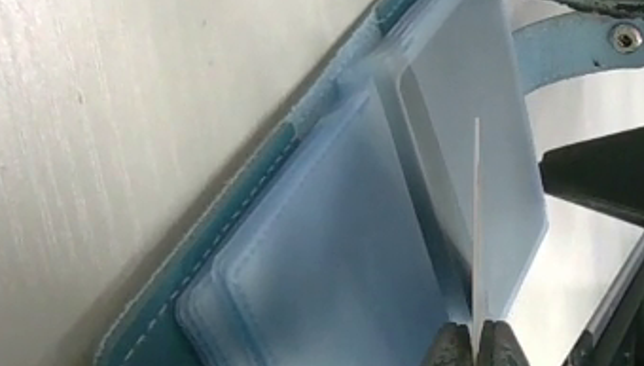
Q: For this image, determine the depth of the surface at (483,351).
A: About 120 millimeters
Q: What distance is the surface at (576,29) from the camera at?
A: About 244 millimeters
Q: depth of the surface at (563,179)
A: About 260 millimeters
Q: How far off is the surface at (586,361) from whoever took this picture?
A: About 340 millimeters
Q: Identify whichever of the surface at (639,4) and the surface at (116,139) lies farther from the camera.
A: The surface at (639,4)
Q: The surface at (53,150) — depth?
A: About 115 millimeters
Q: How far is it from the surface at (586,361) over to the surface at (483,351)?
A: About 244 millimeters
